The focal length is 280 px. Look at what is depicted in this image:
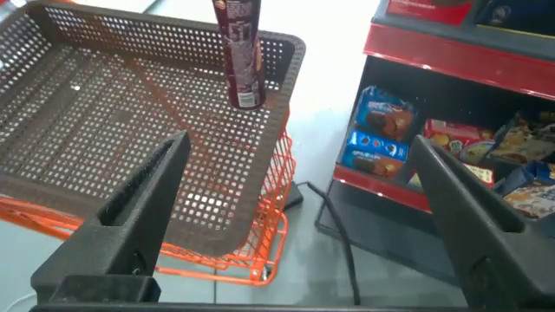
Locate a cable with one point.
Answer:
[347, 247]

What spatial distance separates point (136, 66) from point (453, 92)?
710 mm

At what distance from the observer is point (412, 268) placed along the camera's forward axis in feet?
3.45

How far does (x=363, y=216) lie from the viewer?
111.7 cm

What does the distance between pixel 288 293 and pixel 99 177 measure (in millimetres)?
828

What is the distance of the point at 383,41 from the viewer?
1.327 ft

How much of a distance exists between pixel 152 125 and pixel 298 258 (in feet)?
2.69

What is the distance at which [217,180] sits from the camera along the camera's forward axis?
42.3 centimetres

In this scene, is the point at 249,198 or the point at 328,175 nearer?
the point at 249,198

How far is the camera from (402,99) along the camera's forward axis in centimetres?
74.2

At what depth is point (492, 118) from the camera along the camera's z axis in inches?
26.39

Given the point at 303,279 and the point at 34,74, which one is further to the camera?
the point at 303,279

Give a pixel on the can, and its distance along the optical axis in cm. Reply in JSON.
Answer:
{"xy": [241, 52], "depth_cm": 37.1}

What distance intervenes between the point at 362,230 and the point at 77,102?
3.191 feet

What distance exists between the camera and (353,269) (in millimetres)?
1060

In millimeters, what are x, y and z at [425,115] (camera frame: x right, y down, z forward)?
(371, -108, 720)

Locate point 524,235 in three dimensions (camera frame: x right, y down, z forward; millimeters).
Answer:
(67, 21, 78)

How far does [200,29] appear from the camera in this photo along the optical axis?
48.6cm

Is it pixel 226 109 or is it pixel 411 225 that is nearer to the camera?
pixel 226 109
